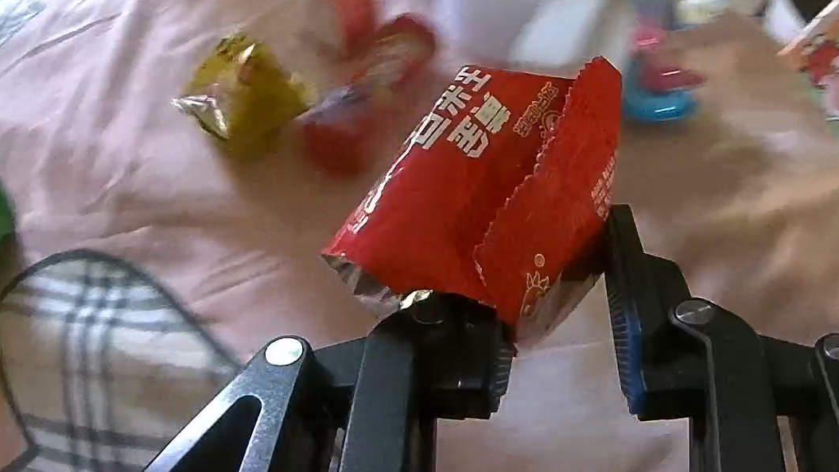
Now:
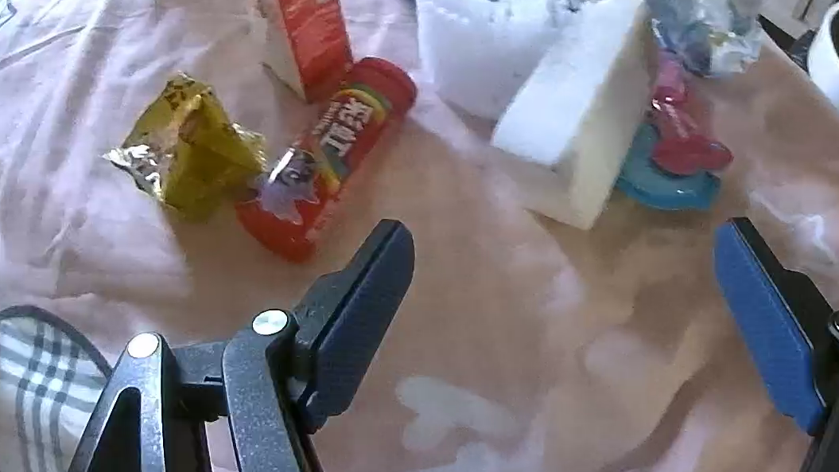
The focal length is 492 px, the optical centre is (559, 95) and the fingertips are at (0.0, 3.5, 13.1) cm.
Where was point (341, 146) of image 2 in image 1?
[391, 74]
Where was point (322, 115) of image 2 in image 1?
[368, 55]
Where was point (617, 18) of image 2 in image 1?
out of view
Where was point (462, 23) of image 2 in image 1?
out of view
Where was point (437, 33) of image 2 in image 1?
out of view
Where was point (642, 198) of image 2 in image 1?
[633, 113]
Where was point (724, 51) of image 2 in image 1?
[693, 2]
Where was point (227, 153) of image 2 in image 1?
[279, 94]
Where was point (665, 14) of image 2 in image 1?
out of view
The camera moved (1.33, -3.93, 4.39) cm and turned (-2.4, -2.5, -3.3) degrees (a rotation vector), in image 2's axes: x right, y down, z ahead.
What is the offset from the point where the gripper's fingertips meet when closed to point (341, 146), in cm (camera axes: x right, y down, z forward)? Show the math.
Match in image 1: (391, 74)
Lens distortion: noticeable, but triangulation still works here
With the camera's turn undone = (391, 74) rotated by (2.4, 2.5, 3.3) degrees = (416, 45)
Shift in y = 45 - 146 = -101 px
Pixels from centre = 45 - 95 = -50 px
Depth = (focal length * move down - pixels from centre * move ahead) / shift = (492 * (-3.93) - (-50) * 4.39) / (-101) = (-1933.56 - (-219.5)) / (-101) = -1714.06 / (-101) = 17.0 cm
Right of the camera ≈ -8.1 cm
Down from the camera ≈ 1.9 cm
Offset = (right, down, depth) - fingertips = (-8.1, 1.9, 17.0) - (0.0, 3.5, 13.1) = (-8.1, -1.6, 3.9) cm
Would the fingertips close on that exact spot? no
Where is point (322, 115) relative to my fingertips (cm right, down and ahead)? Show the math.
Match in image 1: (368, 55)
Lens distortion: noticeable, but triangulation still works here
With the camera's turn undone = (368, 55) rotated by (2.4, 2.5, 3.3) degrees = (395, 25)
Shift in y = 25 - 115 = -90 px
Pixels from centre = 25 - 95 = -70 px
Depth = (focal length * move down - pixels from centre * move ahead) / shift = (492 * (-3.93) - (-70) * 4.39) / (-90) = (-1933.56 - (-307.3)) / (-90) = -1626.26 / (-90) = 18.1 cm
Right of the camera ≈ -9.6 cm
Down from the camera ≈ 0.8 cm
Offset = (right, down, depth) - fingertips = (-9.6, 0.8, 18.1) - (0.0, 3.5, 13.1) = (-9.6, -2.7, 5.0) cm
Would the fingertips close on that exact spot? no
